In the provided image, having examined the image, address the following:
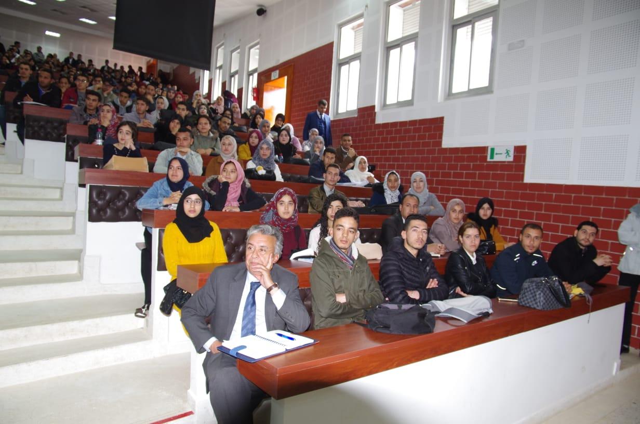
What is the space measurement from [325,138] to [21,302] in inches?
216

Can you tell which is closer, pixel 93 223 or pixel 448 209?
pixel 93 223

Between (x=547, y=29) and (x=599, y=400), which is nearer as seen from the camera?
(x=599, y=400)

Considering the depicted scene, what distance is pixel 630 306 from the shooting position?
369 centimetres

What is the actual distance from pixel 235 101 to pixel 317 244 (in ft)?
24.4

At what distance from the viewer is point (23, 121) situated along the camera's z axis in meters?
4.93

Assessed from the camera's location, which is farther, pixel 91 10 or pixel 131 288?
pixel 91 10

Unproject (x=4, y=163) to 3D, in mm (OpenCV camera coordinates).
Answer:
(-3614, -556, 4805)

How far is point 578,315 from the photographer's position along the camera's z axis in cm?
275

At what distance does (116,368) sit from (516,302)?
2.51 metres

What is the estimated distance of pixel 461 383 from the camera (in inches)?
79.7

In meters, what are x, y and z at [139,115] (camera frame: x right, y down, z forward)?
(-2.85, -1.53, 6.63)

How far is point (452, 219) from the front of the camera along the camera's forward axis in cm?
411

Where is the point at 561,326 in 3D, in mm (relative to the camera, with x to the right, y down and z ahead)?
(1520, 718, 2643)

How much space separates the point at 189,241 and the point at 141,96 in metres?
5.29

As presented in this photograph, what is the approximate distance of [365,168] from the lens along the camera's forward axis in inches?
250

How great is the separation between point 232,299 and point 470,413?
1.32 m

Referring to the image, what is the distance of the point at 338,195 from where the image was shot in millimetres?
3385

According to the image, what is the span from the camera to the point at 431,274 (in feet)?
8.71

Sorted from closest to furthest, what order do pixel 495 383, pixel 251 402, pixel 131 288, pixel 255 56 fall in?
pixel 251 402
pixel 495 383
pixel 131 288
pixel 255 56

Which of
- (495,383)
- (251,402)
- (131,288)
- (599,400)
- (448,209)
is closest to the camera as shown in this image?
(251,402)

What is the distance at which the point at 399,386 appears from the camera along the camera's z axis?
1.75 metres

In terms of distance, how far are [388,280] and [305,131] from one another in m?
5.59
